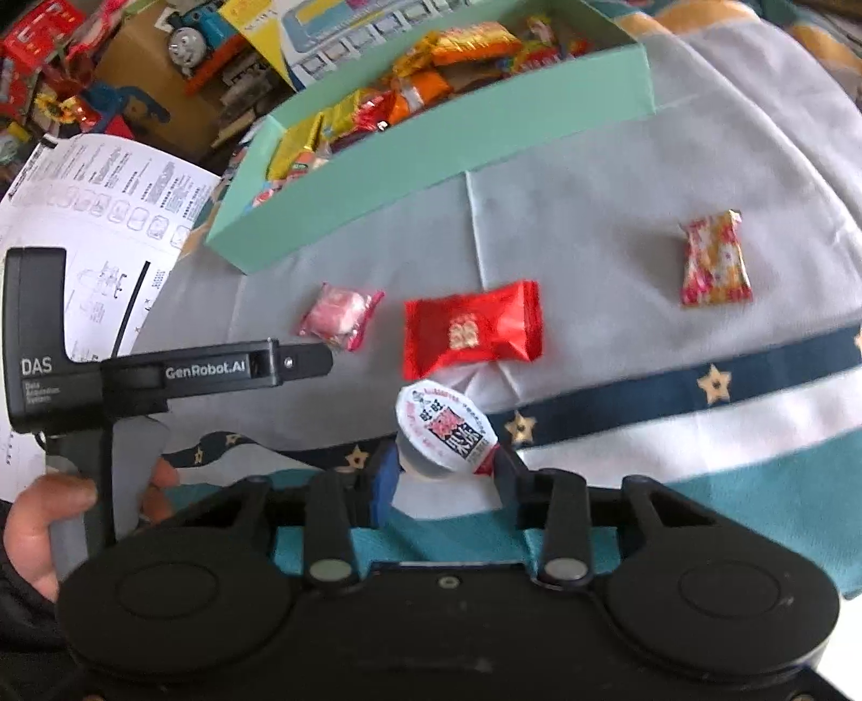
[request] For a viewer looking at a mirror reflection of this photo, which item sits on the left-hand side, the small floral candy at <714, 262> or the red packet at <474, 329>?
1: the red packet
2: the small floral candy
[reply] 2
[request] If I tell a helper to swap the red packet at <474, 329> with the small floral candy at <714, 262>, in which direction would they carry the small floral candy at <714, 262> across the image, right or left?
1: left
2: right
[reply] 1
